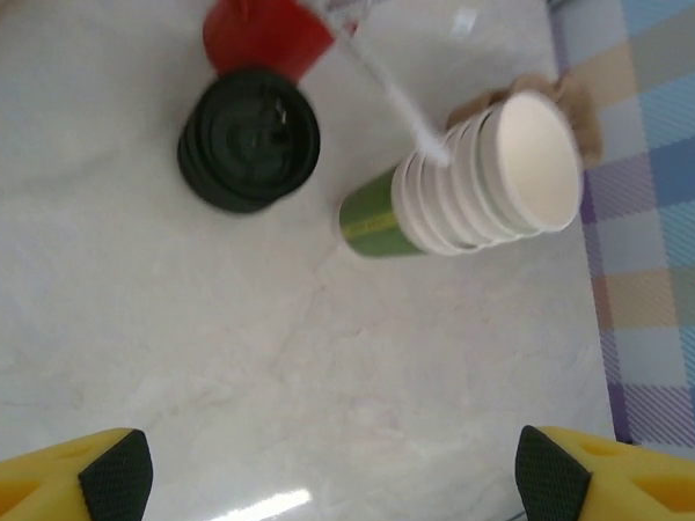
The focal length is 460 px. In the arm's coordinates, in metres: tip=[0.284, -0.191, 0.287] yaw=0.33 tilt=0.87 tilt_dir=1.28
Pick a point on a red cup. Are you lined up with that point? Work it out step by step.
Red cup: at (275, 35)
Spot straight below the gripper: (106, 402)
Error right in the picture ≈ 0.069 m
Error up in the picture ≈ 0.251 m
Picture right, in the arm's axes = (cos(yaw), sin(yaw)) = (cos(0.33), sin(0.33)) = (0.946, 0.324)
Picture up, in the arm's axes = (-sin(yaw), cos(yaw)) = (-0.324, 0.946)
Move = error right × picture right + error up × picture up = 0.069 × (0.946, 0.324) + 0.251 × (-0.324, 0.946) = (-0.016, 0.260) m
New position = tip + move = (0.284, -0.191) + (-0.016, 0.260) = (0.268, 0.069) m
Distance to move = √((-0.016)² + 0.260²) = 0.260 m
Lined up (within 0.02 m)? 0.260 ≥ 0.02, so no
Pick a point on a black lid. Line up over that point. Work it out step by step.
Black lid: at (249, 144)
Spot straight below the gripper: (106, 402)
Error right in the picture ≈ 0.066 m
Error up in the picture ≈ 0.178 m
Picture right, in the arm's axes = (cos(yaw), sin(yaw)) = (cos(0.33), sin(0.33)) = (0.946, 0.324)
Picture up, in the arm's axes = (-sin(yaw), cos(yaw)) = (-0.324, 0.946)
Move = error right × picture right + error up × picture up = 0.066 × (0.946, 0.324) + 0.178 × (-0.324, 0.946) = (0.005, 0.190) m
New position = tip + move = (0.284, -0.191) + (0.005, 0.190) = (0.289, -0.001) m
Distance to move = √(0.005² + 0.190²) = 0.190 m
Lined up before the move (within 0.02 m)? 0.190 ≥ 0.02, so no
